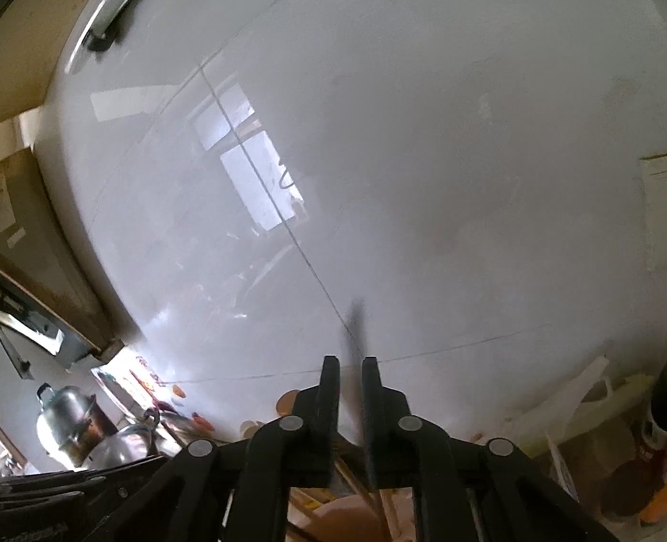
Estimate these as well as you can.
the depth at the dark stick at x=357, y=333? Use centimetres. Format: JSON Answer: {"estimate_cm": 24.6}
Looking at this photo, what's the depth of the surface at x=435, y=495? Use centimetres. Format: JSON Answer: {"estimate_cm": 4.3}
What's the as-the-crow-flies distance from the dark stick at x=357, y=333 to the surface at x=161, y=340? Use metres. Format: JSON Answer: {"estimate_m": 0.319}
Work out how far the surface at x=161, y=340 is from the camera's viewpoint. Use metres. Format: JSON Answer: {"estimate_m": 0.384}
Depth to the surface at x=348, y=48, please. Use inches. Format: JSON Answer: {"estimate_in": 5.6}
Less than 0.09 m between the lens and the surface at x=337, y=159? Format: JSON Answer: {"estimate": false}
